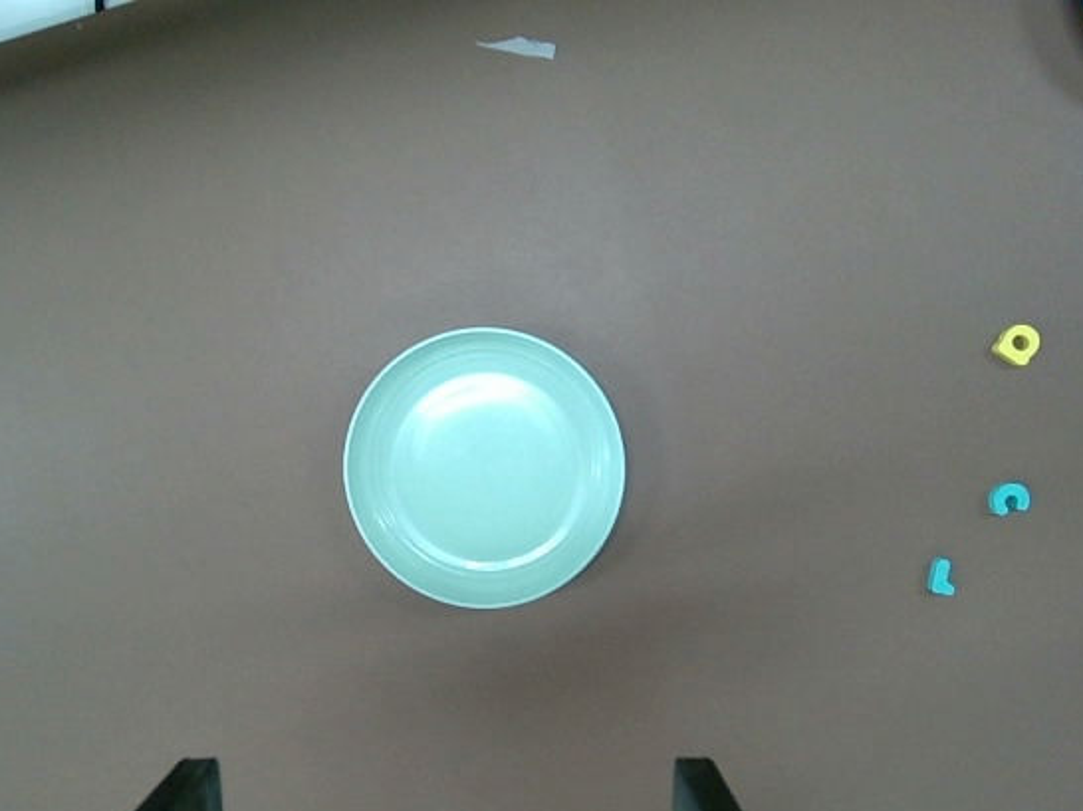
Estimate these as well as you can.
Query: Edge to edge, how wide is the plate @ (484, 447) in inches?
Result: 7.8
